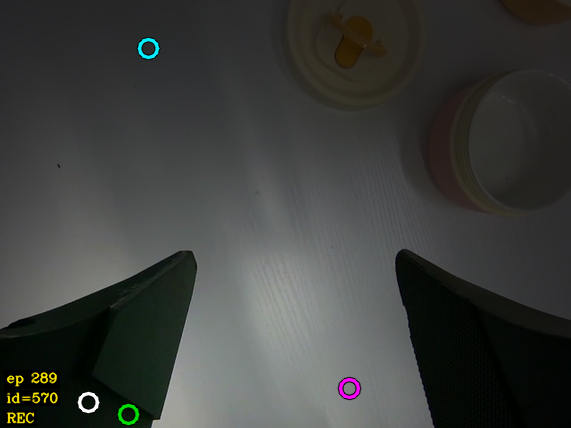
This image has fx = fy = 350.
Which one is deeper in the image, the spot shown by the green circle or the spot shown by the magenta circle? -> spot shown by the magenta circle
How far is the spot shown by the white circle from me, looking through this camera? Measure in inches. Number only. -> 3.0
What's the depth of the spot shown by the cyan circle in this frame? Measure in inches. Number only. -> 10.4
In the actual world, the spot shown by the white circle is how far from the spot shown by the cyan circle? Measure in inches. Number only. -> 10.2
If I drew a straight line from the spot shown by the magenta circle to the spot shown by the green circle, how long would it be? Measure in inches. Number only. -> 10.2
